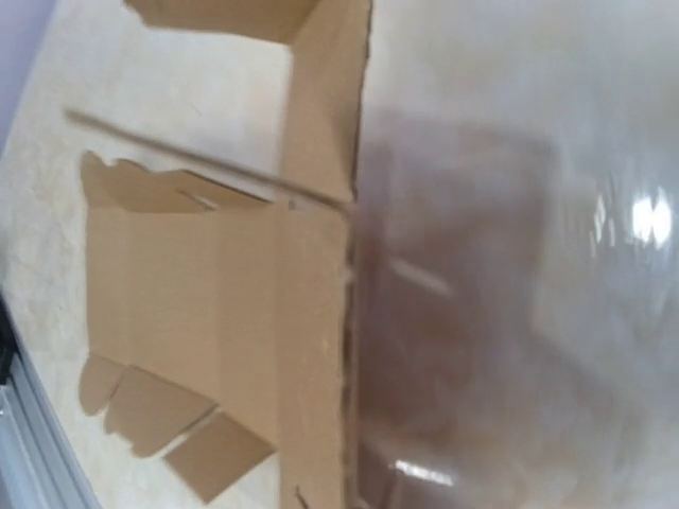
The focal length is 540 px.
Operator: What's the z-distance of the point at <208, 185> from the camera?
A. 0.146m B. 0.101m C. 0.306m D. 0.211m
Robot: C
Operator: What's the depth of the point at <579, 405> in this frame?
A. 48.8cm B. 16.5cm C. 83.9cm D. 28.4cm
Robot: B
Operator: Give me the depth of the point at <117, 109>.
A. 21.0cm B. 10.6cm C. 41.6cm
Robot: C
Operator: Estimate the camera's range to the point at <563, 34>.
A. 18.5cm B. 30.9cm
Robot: A
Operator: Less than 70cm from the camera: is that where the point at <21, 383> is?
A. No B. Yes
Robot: B
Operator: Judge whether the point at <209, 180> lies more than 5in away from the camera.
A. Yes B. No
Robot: A
